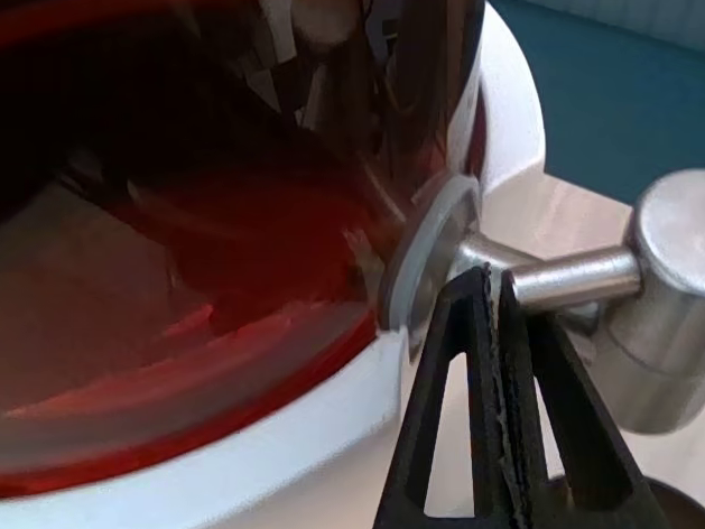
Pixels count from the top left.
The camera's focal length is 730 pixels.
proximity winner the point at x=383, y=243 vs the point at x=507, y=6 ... point at x=383, y=243
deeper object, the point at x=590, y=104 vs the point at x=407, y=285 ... point at x=590, y=104
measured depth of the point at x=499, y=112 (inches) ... 7
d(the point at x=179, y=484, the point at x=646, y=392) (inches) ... 3
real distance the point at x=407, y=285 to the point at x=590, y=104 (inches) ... 34
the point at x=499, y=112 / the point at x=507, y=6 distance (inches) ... 38
